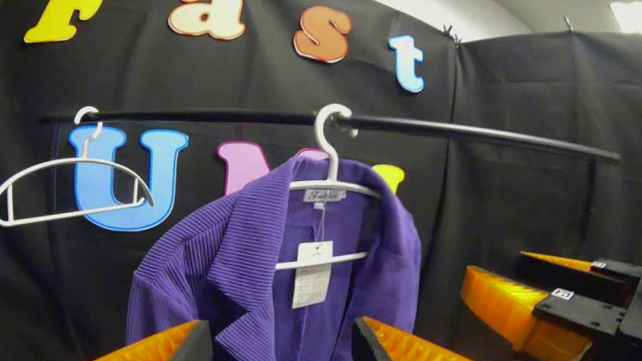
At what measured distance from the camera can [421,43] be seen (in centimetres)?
112.3

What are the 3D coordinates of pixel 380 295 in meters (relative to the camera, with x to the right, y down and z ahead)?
(0.079, 0.162, 0.344)

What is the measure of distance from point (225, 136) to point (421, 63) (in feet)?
2.84

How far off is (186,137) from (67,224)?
1.449 feet

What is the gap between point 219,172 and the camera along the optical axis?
30.72 inches

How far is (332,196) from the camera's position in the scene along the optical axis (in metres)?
0.32

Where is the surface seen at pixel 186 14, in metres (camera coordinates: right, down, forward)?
(-0.380, -0.568, 0.696)

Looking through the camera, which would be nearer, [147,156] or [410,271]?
[410,271]

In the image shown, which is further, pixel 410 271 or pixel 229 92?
pixel 229 92

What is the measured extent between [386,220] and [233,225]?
0.19 metres

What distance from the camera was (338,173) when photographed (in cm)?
32.8

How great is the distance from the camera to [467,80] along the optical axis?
1.17 m

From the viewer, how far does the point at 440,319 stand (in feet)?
3.31

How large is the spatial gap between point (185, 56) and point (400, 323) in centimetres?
85.7

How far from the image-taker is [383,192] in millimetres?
351

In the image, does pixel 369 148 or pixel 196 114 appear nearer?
pixel 196 114

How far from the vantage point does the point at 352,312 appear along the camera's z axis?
360 mm
